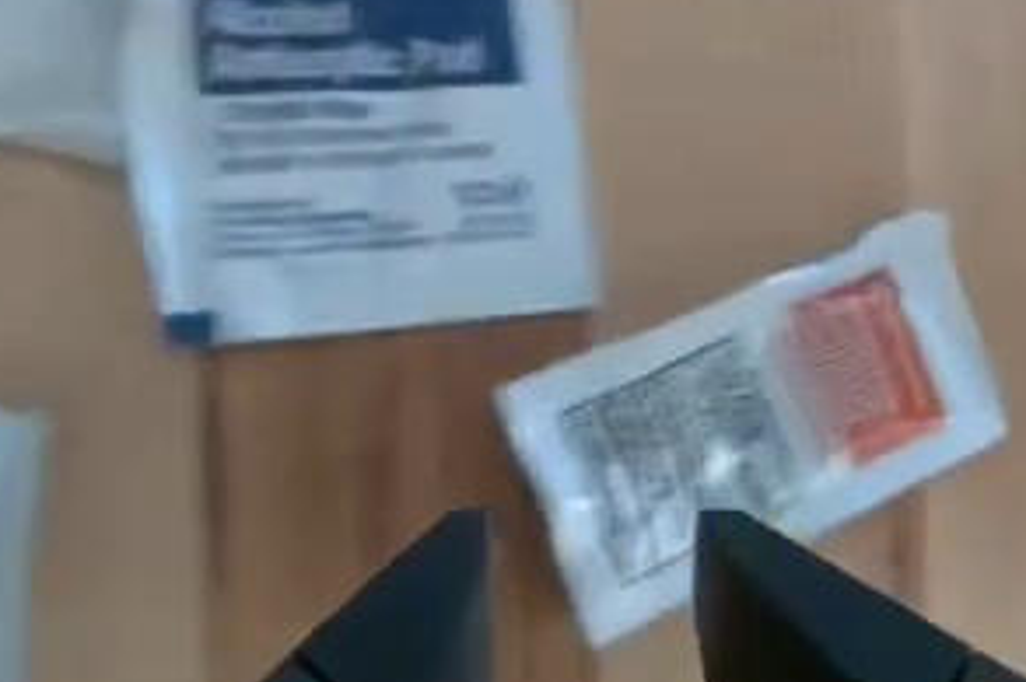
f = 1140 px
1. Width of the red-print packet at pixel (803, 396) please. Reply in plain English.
About 3.1 centimeters.
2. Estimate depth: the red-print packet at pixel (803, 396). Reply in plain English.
That's 13.9 centimeters.
